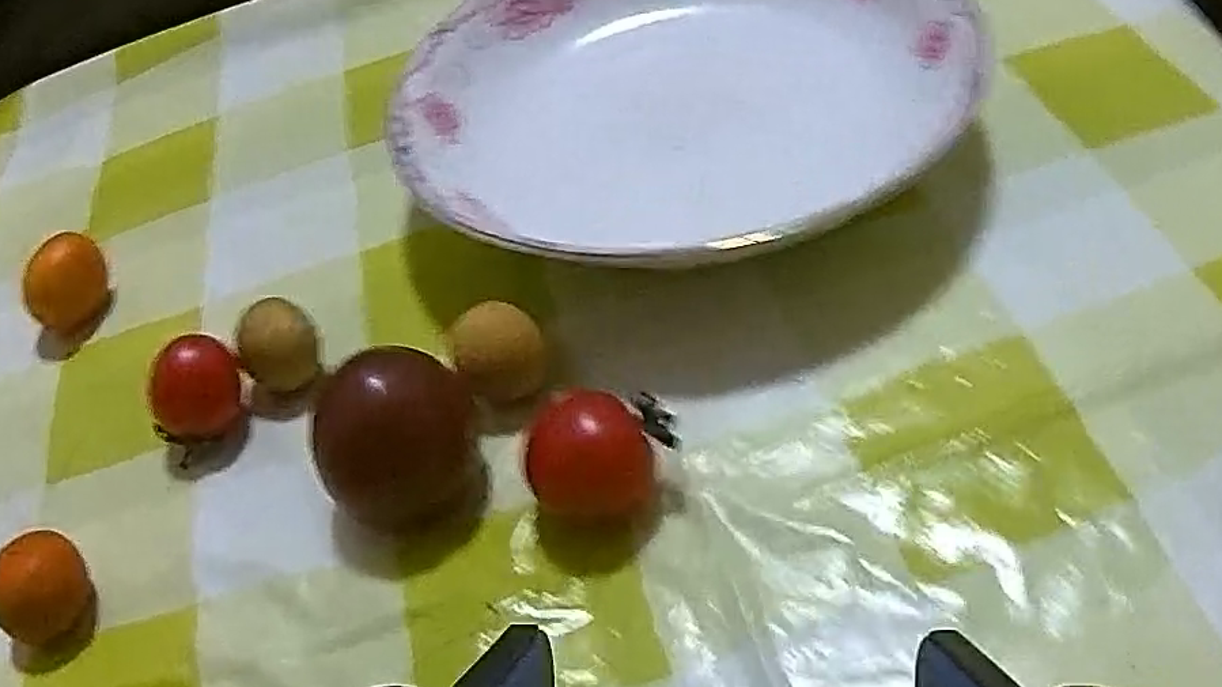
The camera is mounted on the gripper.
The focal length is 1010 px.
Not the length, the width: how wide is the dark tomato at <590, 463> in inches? 1.2
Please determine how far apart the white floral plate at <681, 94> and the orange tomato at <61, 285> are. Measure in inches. 8.7
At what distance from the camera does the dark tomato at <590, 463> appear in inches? 8.7
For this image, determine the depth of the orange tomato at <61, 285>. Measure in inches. 11.0
